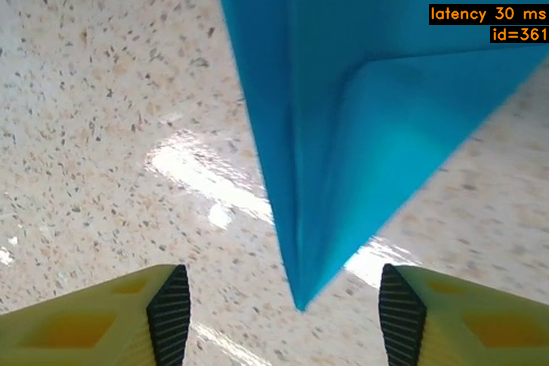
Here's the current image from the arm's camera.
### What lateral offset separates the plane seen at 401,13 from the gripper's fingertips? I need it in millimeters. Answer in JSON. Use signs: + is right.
{"right_mm": 37}

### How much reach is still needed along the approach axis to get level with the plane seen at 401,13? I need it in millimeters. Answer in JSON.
{"estimate_mm": 72}

